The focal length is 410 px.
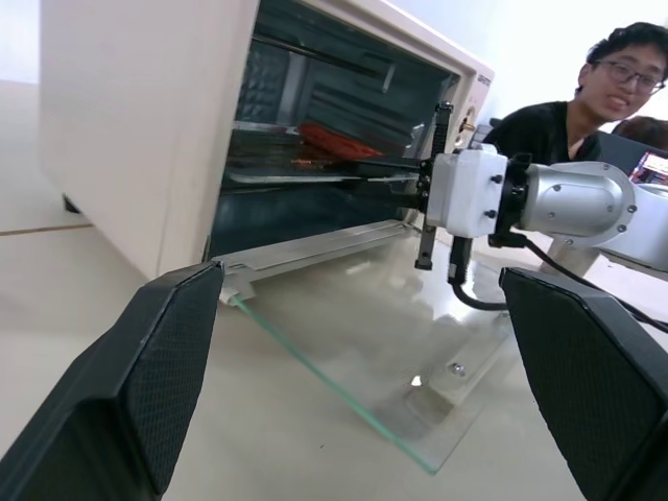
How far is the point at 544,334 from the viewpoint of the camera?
0.08 m

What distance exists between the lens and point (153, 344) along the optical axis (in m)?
0.06

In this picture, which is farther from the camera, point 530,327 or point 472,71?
point 472,71

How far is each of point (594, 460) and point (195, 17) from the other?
20.7cm

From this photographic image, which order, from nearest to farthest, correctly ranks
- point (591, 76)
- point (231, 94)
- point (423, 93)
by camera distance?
point (231, 94) < point (423, 93) < point (591, 76)

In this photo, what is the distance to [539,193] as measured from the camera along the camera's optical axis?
0.26 metres

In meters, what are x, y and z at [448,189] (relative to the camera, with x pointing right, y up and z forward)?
(0.070, 0.039, 0.254)

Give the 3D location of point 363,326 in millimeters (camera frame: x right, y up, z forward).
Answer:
(21, -53, 294)

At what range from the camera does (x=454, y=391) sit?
0.26m

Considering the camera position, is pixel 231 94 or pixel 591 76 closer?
pixel 231 94

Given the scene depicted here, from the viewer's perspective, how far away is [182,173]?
0.21 metres

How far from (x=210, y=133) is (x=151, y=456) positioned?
0.510 ft

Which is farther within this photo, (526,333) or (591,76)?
(591,76)

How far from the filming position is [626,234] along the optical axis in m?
0.28

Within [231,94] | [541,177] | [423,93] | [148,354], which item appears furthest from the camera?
[423,93]

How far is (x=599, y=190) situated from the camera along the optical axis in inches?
10.31

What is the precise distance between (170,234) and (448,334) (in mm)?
211

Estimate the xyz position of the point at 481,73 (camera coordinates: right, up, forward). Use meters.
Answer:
(0.121, 0.147, 0.335)

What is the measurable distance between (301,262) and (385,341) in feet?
0.27

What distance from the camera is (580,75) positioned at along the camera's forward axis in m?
0.96

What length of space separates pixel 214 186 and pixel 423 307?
8.17 inches

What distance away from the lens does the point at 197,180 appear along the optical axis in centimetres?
20.0

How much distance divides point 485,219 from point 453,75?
152 mm
